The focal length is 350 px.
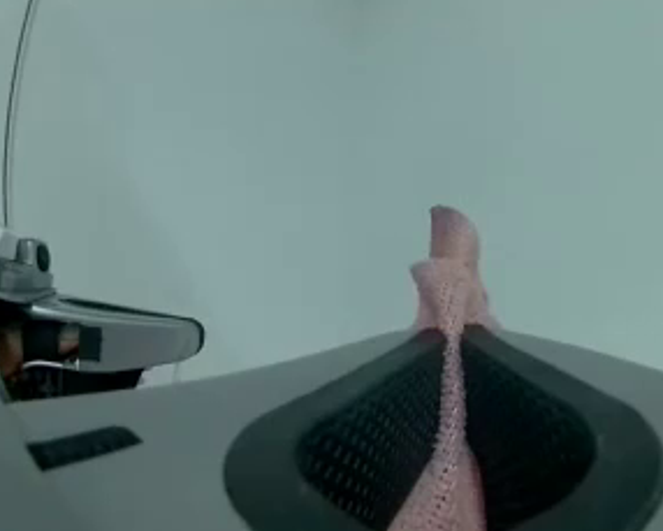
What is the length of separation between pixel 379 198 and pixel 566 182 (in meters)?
0.480

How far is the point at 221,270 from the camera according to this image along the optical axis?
0.789 metres

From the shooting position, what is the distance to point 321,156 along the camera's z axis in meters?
0.911

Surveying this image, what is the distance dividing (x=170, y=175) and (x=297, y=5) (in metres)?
0.543

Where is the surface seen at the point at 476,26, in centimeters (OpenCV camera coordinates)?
(31.2, -55.1, 64.1)

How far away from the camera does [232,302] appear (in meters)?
0.814

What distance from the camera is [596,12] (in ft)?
1.394

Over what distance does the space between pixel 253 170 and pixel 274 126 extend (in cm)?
11.9

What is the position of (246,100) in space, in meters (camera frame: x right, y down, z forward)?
(-0.209, -0.355, 0.765)

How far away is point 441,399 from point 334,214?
0.877m

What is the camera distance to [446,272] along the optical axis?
12.4cm

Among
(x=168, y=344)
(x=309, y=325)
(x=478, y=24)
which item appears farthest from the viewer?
(x=309, y=325)

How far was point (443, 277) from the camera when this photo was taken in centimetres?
12.3

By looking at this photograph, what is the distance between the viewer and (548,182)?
56.4 centimetres

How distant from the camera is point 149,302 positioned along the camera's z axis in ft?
2.309

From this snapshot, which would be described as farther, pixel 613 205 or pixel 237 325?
pixel 237 325

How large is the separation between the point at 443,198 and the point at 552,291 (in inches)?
12.30

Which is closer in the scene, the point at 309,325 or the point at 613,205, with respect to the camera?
the point at 613,205

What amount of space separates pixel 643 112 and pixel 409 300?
0.655 m

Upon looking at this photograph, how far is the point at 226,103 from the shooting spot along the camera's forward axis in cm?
73.6

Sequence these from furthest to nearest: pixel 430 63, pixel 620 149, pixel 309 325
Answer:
pixel 309 325 > pixel 430 63 > pixel 620 149

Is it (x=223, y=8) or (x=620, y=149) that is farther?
(x=223, y=8)

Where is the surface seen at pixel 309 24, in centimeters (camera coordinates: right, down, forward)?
(-9.8, -62.5, 82.1)
